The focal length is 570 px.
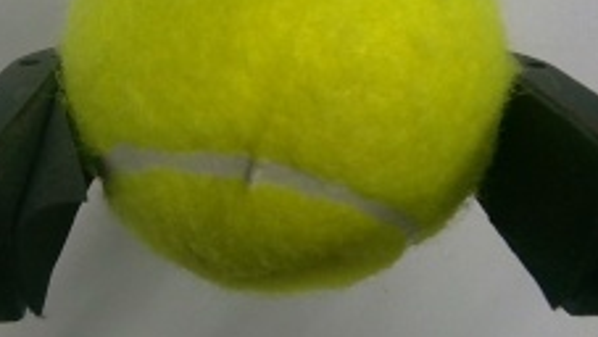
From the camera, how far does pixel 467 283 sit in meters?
0.19

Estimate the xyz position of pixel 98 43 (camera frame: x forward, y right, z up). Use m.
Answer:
(0.066, -0.024, 0.015)

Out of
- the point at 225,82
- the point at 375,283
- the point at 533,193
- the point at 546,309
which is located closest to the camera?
the point at 225,82

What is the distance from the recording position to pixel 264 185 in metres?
0.06

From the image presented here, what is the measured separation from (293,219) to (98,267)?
106 millimetres

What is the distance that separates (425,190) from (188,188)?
0.03 meters

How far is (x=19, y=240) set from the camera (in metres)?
0.07

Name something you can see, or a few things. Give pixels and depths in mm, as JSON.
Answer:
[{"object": "ball", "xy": [283, 61], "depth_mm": 58}]

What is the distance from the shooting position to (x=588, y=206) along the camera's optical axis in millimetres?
77

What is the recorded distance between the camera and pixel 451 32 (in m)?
0.07

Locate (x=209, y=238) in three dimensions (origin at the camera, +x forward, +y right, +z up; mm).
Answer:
(67, -11, -8)

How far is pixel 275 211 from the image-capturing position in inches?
2.54

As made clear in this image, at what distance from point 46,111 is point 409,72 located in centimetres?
5.5

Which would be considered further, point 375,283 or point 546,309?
point 546,309

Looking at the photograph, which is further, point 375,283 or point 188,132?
point 375,283

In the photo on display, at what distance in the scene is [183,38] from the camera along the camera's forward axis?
0.196ft

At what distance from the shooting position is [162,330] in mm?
162
